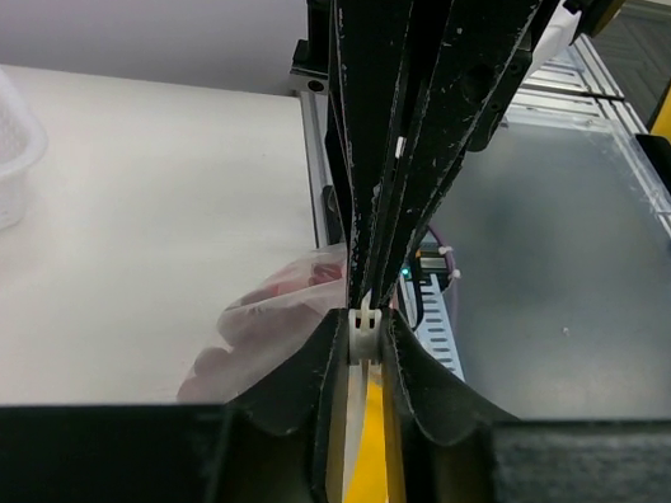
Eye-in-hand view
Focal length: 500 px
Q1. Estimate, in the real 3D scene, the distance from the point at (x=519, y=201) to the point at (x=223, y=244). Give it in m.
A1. 0.388 meters

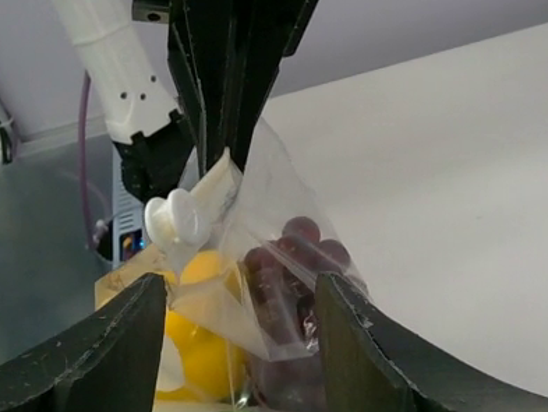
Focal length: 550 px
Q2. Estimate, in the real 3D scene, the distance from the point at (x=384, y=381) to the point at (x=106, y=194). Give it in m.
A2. 0.708 meters

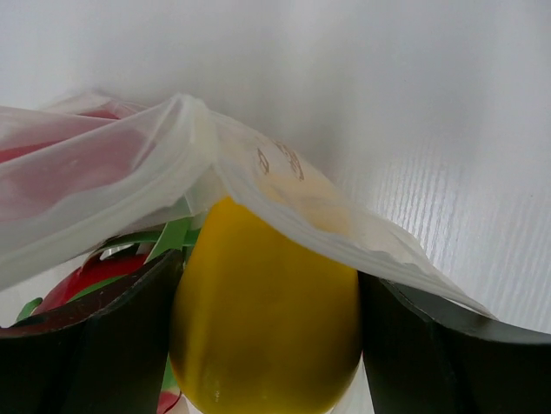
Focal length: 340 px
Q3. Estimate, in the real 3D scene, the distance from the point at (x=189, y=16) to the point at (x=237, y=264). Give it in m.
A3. 0.174 meters

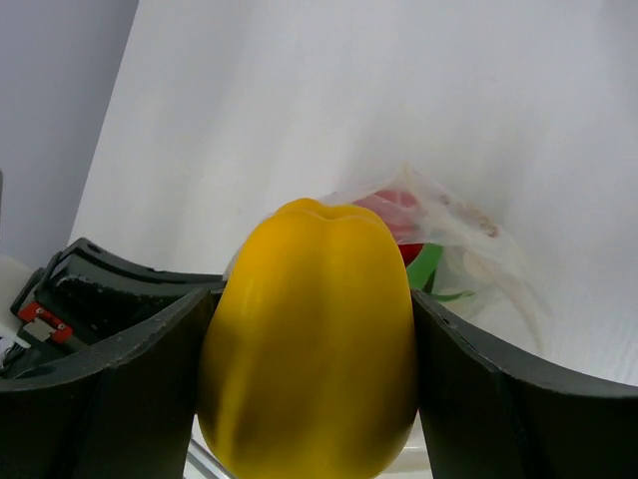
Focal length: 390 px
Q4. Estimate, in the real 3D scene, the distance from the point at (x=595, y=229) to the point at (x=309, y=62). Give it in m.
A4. 0.327 meters

